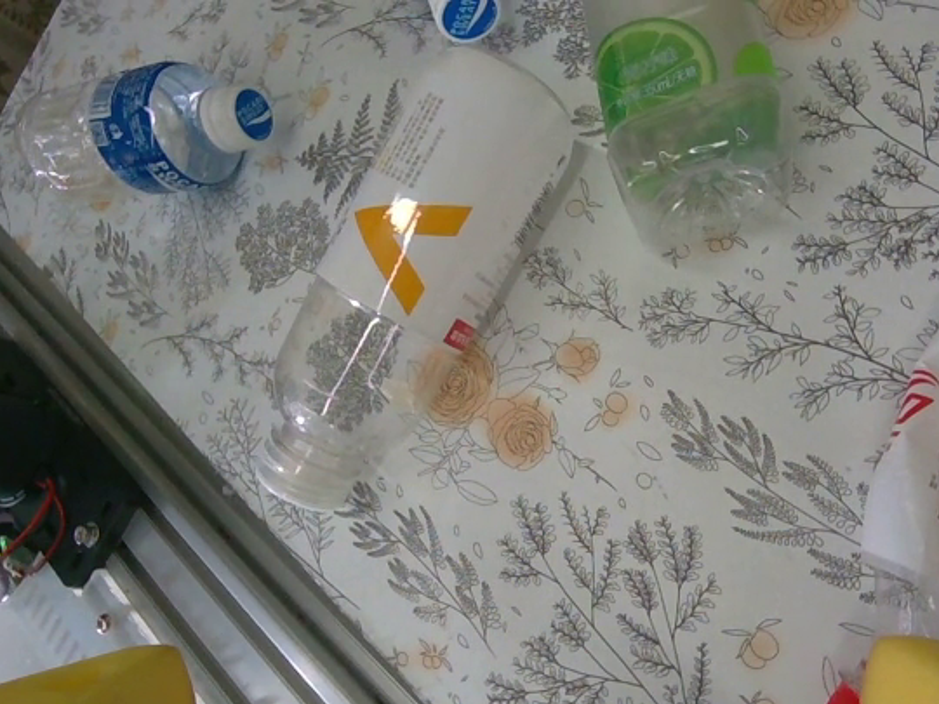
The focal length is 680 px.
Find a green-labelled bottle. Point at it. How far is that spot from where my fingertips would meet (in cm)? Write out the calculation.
Where the fingertips would meet: at (528, 675), depth ≈ 9.3 cm
Green-labelled bottle: at (680, 79), depth ≈ 21.3 cm
Ahead = object depth − fingertip depth = 21.3 − 9.3 = 12.0 cm
Right of the fingertips ≈ 5.0 cm
Down from the fingertips ≈ -14.2 cm
Distance = √(ahead² + right² + down²) = √(12.0² + 5.0² + (-14.2)²) = 19.3 cm
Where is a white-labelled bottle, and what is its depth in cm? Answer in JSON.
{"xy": [419, 228], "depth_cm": 24.1}
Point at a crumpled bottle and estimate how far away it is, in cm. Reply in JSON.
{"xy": [703, 148], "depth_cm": 20.9}
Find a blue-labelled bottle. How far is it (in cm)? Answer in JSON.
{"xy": [141, 131], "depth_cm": 33.8}
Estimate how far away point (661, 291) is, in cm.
26.4
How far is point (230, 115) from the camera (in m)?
0.34
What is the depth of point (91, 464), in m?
0.39
